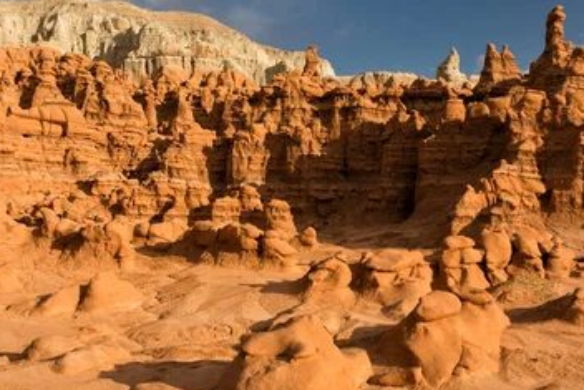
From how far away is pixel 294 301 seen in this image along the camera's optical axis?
12838mm

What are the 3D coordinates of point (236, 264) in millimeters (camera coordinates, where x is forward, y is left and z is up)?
(16449, 1643, -2054)

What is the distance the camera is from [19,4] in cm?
7814

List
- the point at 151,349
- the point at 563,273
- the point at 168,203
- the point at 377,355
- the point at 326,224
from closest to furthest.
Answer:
the point at 377,355 < the point at 151,349 < the point at 563,273 < the point at 168,203 < the point at 326,224

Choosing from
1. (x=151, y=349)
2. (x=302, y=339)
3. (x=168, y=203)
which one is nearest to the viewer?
(x=302, y=339)

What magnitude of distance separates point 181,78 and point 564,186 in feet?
104

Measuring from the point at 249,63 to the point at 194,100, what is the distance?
34402mm

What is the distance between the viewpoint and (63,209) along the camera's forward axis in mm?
22453

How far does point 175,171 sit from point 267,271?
1474cm

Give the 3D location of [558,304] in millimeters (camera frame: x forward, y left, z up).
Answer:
(10865, -5043, -2090)

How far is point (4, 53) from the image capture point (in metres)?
36.1

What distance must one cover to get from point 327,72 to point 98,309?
7159 cm

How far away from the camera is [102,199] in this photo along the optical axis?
86.6 ft

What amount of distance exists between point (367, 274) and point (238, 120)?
1035 inches

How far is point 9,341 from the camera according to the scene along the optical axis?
34.3ft

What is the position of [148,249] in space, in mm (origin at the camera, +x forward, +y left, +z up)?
(18159, 4689, -1791)

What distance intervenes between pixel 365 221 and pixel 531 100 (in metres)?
10.1

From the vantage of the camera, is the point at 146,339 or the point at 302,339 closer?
the point at 302,339

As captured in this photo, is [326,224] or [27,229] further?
[326,224]

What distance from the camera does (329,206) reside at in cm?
3320

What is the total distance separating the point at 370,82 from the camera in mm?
69146

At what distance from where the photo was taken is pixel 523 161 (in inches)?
1014

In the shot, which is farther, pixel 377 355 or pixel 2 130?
pixel 2 130
